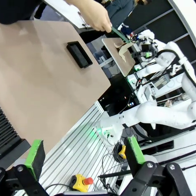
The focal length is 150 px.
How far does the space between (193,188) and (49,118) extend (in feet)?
8.945

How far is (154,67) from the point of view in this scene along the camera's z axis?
1.921 meters

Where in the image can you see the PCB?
(118, 33)

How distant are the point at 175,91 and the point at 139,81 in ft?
10.510

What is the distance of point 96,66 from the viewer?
105.8 centimetres

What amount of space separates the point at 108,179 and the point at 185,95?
4469mm

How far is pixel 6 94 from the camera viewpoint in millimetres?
433

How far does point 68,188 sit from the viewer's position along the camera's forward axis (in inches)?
24.39

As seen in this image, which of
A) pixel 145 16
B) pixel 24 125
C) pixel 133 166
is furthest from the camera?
pixel 145 16

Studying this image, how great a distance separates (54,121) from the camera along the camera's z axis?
1.838ft

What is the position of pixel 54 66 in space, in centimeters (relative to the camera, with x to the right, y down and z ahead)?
(-21.1, -15.4, 69.3)

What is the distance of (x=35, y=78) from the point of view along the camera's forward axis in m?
0.567

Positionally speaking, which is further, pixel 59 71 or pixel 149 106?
pixel 149 106

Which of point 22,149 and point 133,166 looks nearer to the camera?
point 133,166

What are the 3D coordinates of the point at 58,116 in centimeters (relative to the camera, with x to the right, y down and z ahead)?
(-16.2, 7.6, 58.6)

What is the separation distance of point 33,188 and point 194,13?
481.9cm

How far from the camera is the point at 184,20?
3.403m

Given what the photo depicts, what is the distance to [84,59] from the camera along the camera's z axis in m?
0.945
